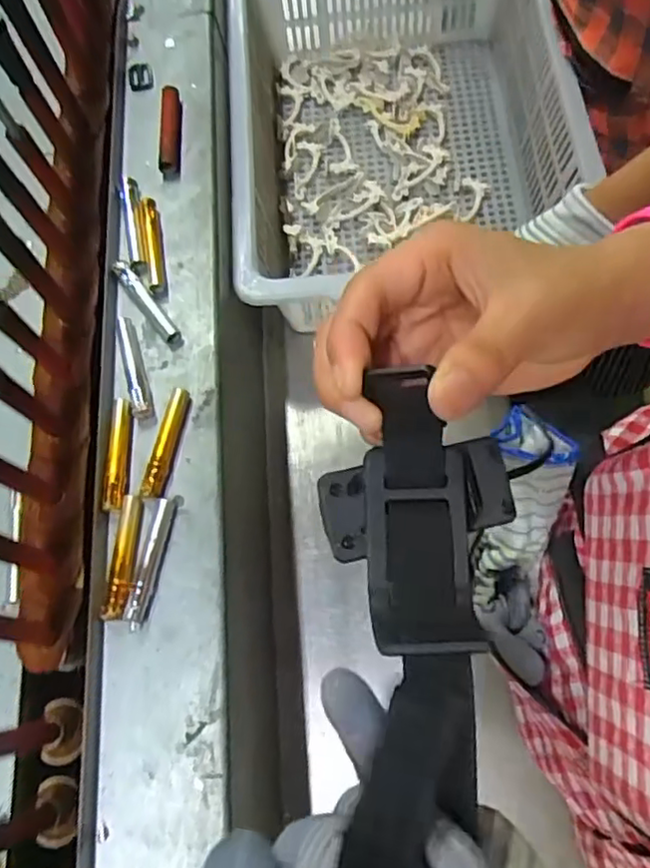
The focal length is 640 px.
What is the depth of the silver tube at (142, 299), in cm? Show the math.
Edges: (115, 262), (179, 345)
Real span ≈ 8.8 cm
Span in pixels = √((179 - 115)² + (345 - 262)²) = 105 px
Distance from the camera = focal length · real span / span in pixels = 640 · 8.8 / 105 = 53.6 cm
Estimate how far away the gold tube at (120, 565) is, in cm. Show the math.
Edges: (133, 495), (113, 620)
Real span ≈ 9.3 cm
Span in pixels = √((133 - 113)² + (620 - 495)²) = 127 px
Distance from the camera = focal length · real span / span in pixels = 640 · 9.3 / 127 = 46.9 cm
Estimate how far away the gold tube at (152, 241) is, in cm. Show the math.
Edges: (147, 197), (160, 296)
Real span ≈ 8.6 cm
Span in pixels = √((160 - 147)² + (296 - 197)²) = 100 px
Distance from the camera = focal length · real span / span in pixels = 640 · 8.6 / 100 = 55.0 cm
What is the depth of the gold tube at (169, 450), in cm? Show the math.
Edges: (185, 389), (149, 498)
Real span ≈ 8.9 cm
Span in pixels = √((185 - 149)² + (498 - 389)²) = 115 px
Distance from the camera = focal length · real span / span in pixels = 640 · 8.9 / 115 = 49.5 cm
